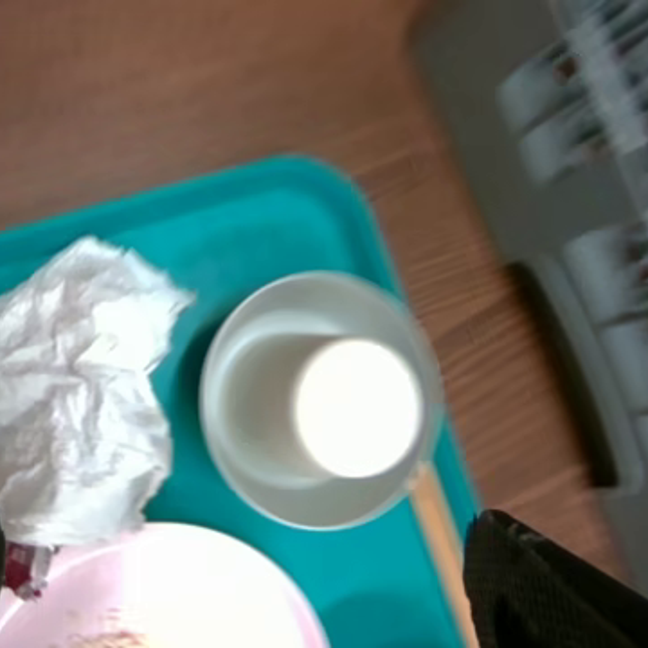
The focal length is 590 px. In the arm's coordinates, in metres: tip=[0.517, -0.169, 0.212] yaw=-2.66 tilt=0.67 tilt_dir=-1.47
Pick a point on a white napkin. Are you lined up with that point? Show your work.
White napkin: at (17, 422)
Going straight down, the gripper lands at: (126, 460)
Error right in the image ≈ -0.045 m
Error up in the image ≈ 0.016 m
Image right, in the arm's axes = (cos(yaw), sin(yaw)) = (cos(-2.66), sin(-2.66)) = (-0.886, -0.463)
Image up, in the arm's axes = (-sin(yaw), cos(yaw)) = (0.463, -0.886)
Move = error right × image right + error up × image up = -0.045 × (-0.886, -0.463) + 0.016 × (0.463, -0.886) = (0.047, 0.007) m
Target = tip + move = (0.517, -0.169) + (0.047, 0.007) = (0.564, -0.162) m
Distance to move = √(0.047² + 0.007²) = 0.048 m
Lined up (within 0.02 m)? 0.048 ≥ 0.02, so no
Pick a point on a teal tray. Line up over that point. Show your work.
Teal tray: at (261, 222)
Going straight down, the gripper lands at: (126, 460)
Error right in the image ≈ 0.076 m
Error up in the image ≈ 0.127 m
Image right, in the arm's axes = (cos(yaw), sin(yaw)) = (cos(-2.66), sin(-2.66)) = (-0.886, -0.463)
Image up, in the arm's axes = (-sin(yaw), cos(yaw)) = (0.463, -0.886)
Move = error right × image right + error up × image up = 0.076 × (-0.886, -0.463) + 0.127 × (0.463, -0.886) = (-0.009, -0.148) m
Target = tip + move = (0.517, -0.169) + (-0.009, -0.148) = (0.508, -0.317) m
Distance to move = √((-0.009)² + (-0.148)²) = 0.148 m
Lined up before moving (within 0.02 m)? 0.148 ≥ 0.02, so no
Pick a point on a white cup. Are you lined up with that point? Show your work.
White cup: at (326, 396)
Going straight down, the gripper lands at: (126, 460)
Error right in the image ≈ 0.074 m
Error up in the image ≈ 0.027 m
Image right, in the arm's axes = (cos(yaw), sin(yaw)) = (cos(-2.66), sin(-2.66)) = (-0.886, -0.463)
Image up, in the arm's axes = (-sin(yaw), cos(yaw)) = (0.463, -0.886)
Move = error right × image right + error up × image up = 0.074 × (-0.886, -0.463) + 0.027 × (0.463, -0.886) = (-0.053, -0.058) m
Target = tip + move = (0.517, -0.169) + (-0.053, -0.058) = (0.464, -0.227) m
Distance to move = √((-0.053)² + (-0.058)²) = 0.079 m
Lined up (within 0.02 m)? 0.079 ≥ 0.02, so no
